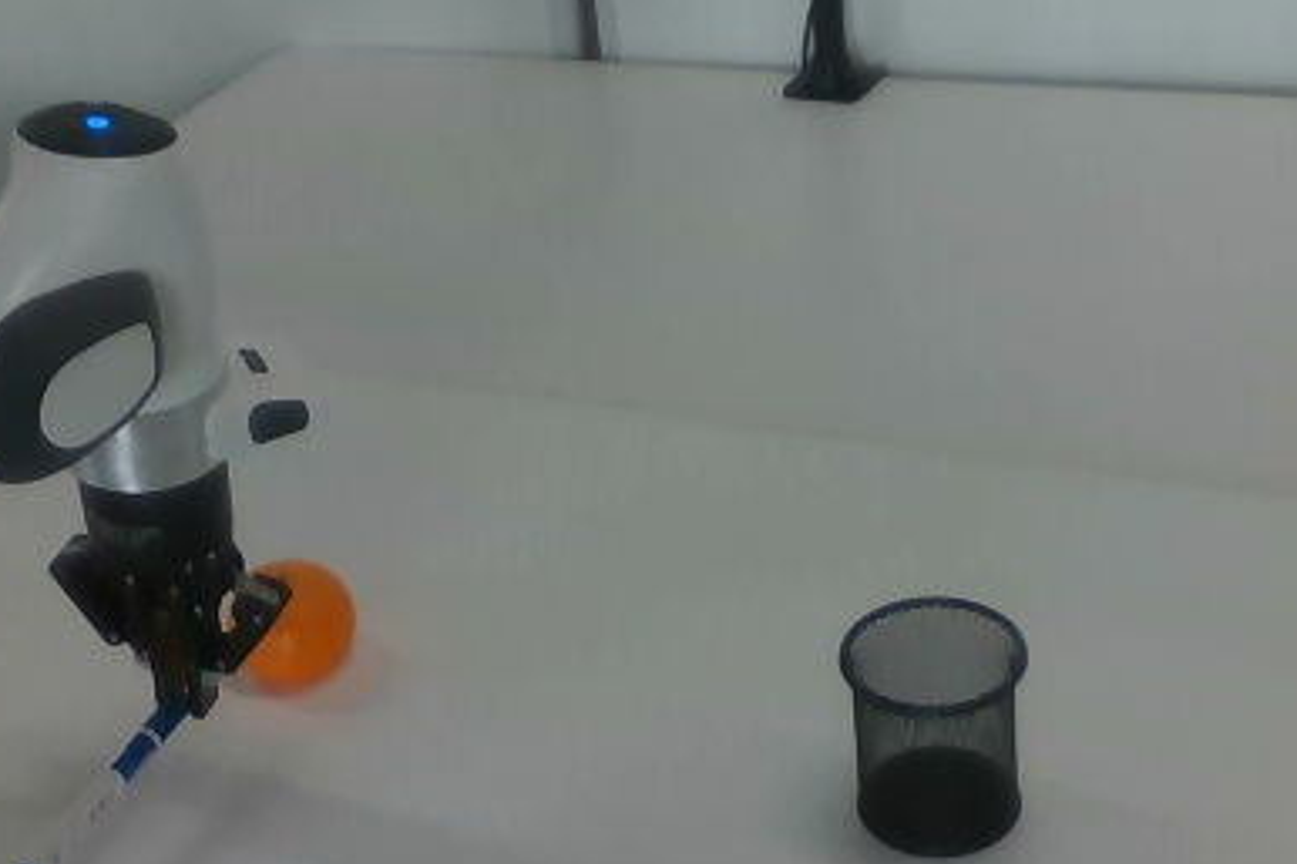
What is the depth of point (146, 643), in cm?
109.8
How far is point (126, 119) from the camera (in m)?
0.914
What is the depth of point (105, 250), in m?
0.890
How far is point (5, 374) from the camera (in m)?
0.851
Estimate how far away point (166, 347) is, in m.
0.946
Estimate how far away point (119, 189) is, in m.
0.888
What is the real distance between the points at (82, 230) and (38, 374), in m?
0.070
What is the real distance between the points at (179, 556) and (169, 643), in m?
0.106
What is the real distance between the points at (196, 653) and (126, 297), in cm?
26.1
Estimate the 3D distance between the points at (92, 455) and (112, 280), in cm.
11.8
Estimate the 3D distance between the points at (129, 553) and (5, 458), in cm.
15.7
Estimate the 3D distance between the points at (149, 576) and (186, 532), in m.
0.059
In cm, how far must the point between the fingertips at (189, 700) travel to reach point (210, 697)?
2.4
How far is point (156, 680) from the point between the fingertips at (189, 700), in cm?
2.8
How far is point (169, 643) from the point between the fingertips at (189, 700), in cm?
3.9
